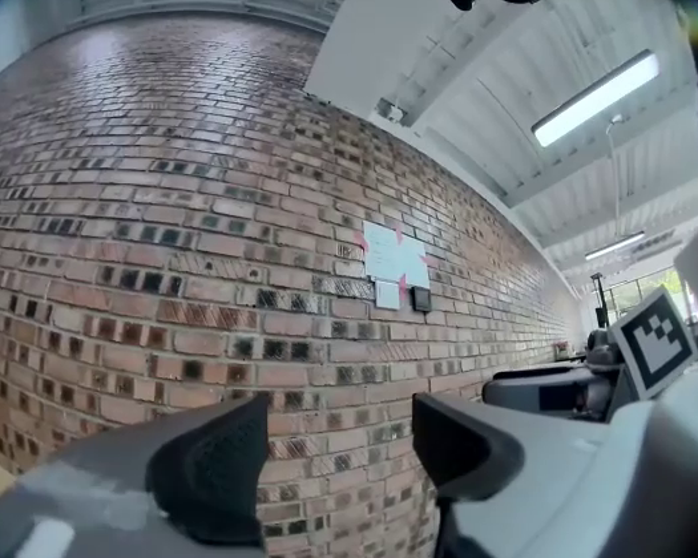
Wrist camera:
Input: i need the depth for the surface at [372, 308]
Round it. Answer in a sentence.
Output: The distance from the camera to the surface at [372, 308] is 60 cm.
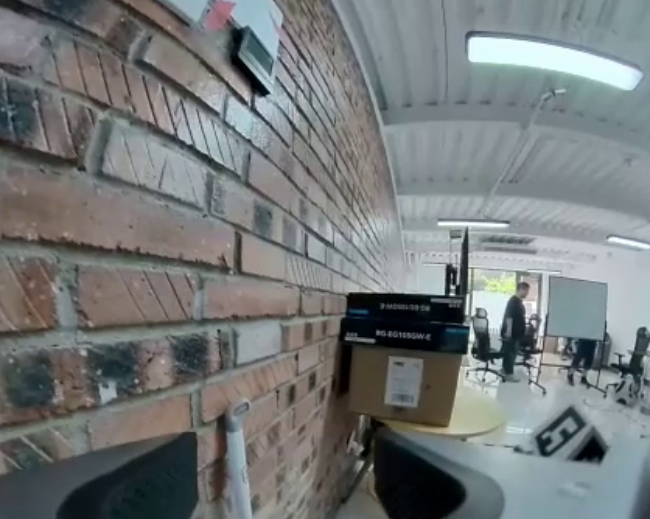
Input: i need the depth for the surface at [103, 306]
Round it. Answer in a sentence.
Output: The distance from the camera to the surface at [103, 306] is 13 cm.
